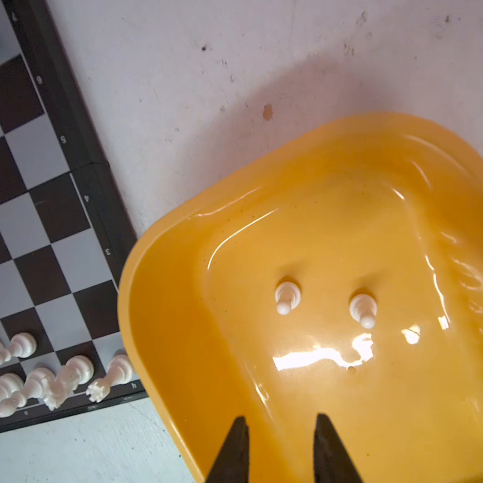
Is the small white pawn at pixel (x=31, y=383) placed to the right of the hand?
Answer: no
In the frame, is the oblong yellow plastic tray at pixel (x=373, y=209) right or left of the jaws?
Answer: right
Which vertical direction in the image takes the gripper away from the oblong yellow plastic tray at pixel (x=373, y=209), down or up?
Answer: down
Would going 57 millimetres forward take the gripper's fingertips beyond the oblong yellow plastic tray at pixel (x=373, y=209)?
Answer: no
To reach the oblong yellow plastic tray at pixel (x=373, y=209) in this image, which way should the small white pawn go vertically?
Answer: up
